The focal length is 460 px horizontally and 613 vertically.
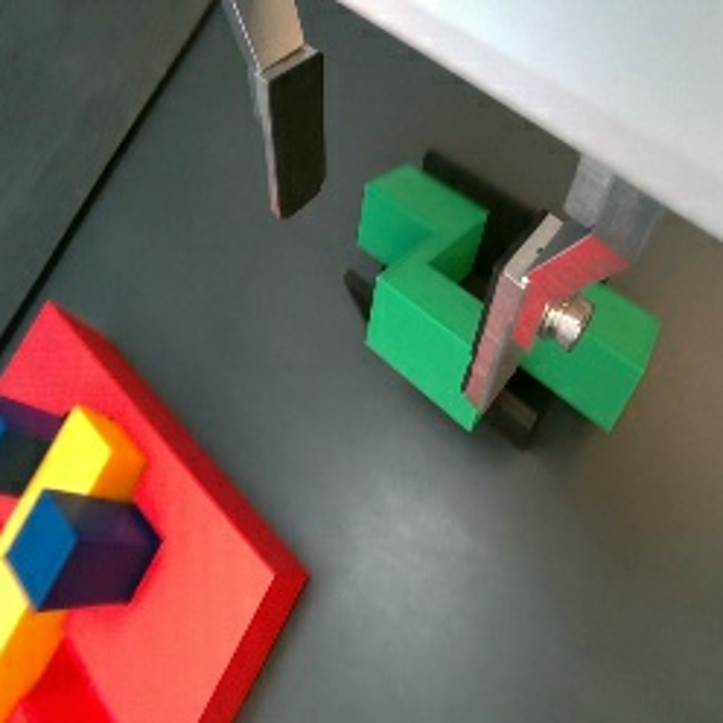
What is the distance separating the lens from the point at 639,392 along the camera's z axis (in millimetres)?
258

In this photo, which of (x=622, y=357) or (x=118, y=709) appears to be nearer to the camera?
(x=622, y=357)

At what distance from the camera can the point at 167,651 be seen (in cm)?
23.5

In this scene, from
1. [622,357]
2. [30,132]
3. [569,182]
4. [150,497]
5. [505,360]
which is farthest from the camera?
[30,132]

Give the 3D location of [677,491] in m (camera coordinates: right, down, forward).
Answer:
(0.167, 0.051, 0.241)

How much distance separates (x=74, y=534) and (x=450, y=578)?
19.2cm

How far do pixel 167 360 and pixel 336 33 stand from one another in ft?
0.802

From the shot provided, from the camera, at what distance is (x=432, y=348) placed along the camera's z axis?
0.204m

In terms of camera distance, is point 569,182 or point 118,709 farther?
point 569,182

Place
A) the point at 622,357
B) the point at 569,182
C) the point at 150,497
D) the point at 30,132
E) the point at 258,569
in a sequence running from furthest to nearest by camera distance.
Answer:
the point at 30,132
the point at 569,182
the point at 150,497
the point at 258,569
the point at 622,357

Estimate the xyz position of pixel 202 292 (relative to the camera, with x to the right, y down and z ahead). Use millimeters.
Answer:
(-123, -40, 352)

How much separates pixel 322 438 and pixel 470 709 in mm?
144

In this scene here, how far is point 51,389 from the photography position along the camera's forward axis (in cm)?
29.8

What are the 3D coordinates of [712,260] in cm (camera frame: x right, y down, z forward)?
(20.3, -4.4, 26.5)

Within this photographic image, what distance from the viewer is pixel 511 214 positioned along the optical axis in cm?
26.5

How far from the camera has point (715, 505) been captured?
236 millimetres

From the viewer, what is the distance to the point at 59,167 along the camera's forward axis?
389 millimetres

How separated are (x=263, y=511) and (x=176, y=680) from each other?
0.089 m

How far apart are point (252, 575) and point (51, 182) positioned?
1.082 ft

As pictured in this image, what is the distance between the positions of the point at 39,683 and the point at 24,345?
6.55 inches

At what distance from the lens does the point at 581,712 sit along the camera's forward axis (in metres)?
0.229

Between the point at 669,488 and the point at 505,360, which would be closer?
the point at 505,360

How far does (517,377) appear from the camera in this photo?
27.0cm
